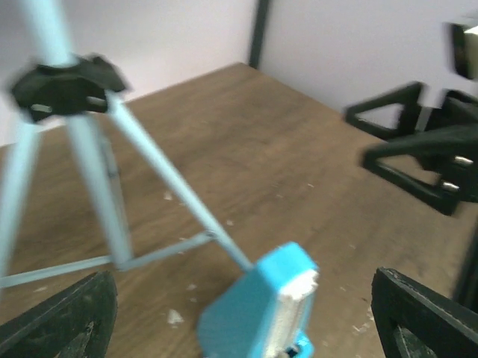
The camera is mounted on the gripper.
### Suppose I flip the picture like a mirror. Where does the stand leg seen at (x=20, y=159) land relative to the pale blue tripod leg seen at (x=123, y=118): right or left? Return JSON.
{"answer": "right"}

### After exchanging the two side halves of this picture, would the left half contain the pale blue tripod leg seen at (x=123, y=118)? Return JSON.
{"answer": "no"}

